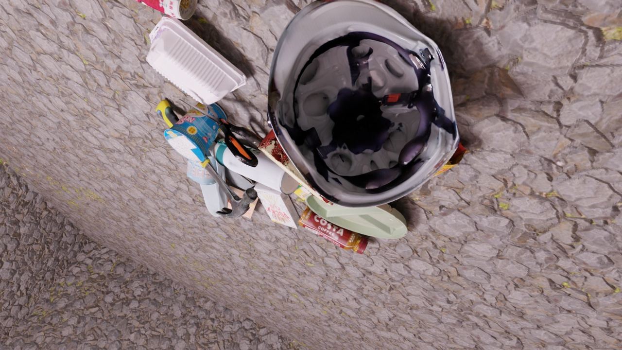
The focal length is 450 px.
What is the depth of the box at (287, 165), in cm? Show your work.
Opposite edges: (270, 130), (331, 204)
Real span across the view ≈ 17.7 cm
Span in pixels = √((331 - 270)² + (204 - 130)²) = 96 px
Distance = focal length × real span / span in pixels = 450 × 17.7 / 96 = 83.0 cm
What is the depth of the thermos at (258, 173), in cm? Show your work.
Opposite edges: (214, 146), (298, 185)
Real span across the view ≈ 20.3 cm
Span in pixels = √((298 - 214)² + (185 - 146)²) = 93 px
Distance = focal length × real span / span in pixels = 450 × 20.3 / 93 = 98.2 cm
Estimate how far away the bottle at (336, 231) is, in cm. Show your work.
Opposite edges: (301, 215), (365, 248)
Real span across the view ≈ 17.8 cm
Span in pixels = √((365 - 301)² + (248 - 215)²) = 72 px
Distance = focal length × real span / span in pixels = 450 × 17.8 / 72 = 111.2 cm
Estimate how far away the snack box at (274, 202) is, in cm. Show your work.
Opposite edges: (256, 183), (296, 228)
Real span across the view ≈ 15.8 cm
Span in pixels = √((296 - 256)² + (228 - 183)²) = 60 px
Distance = focal length × real span / span in pixels = 450 × 15.8 / 60 = 118.5 cm
